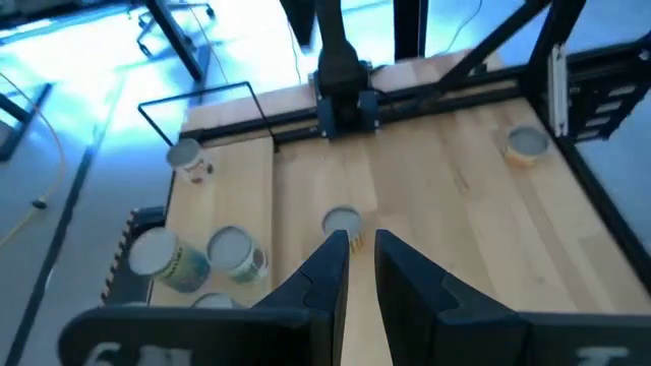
With respect to the fingers, the can at (164, 258) is located on the left.
Aligning the fingers with the can at (164, 258), as seen in the wrist camera, takes a vertical move of 18.6 cm down.
The along-axis distance from the fingertips to the can at (164, 258) works out to 28.2 cm.
